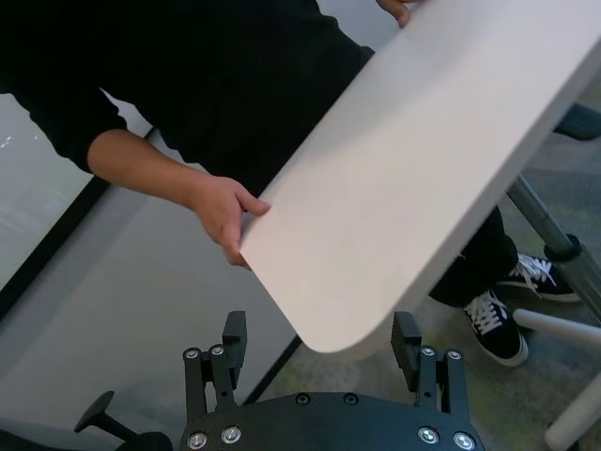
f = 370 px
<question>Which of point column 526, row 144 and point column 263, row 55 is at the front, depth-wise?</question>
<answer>Should be point column 526, row 144.</answer>
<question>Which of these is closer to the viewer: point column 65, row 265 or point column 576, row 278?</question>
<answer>Point column 576, row 278, it seems.</answer>
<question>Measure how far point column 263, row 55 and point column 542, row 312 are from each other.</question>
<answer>Somewhere around 929 millimetres.</answer>
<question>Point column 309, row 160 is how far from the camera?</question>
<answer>502 millimetres, roughly.</answer>
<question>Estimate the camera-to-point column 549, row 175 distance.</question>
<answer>Estimated at 1186 millimetres.</answer>
